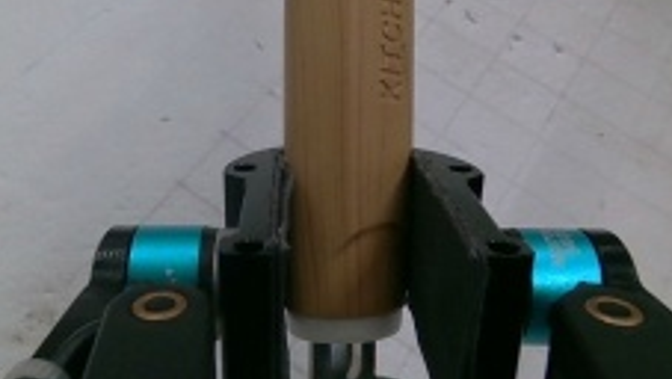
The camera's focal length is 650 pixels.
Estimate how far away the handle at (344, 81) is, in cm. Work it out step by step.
True span ≈ 1.7 cm
Endpoints: (285, 81), (410, 81)
Apparent span = 410 - 285 = 125 px
Depth = focal length * true span / apparent span = 650 * 1.7 / 125 = 8.8 cm
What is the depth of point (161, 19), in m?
0.20
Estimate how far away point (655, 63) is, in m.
0.21
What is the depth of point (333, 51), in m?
0.09
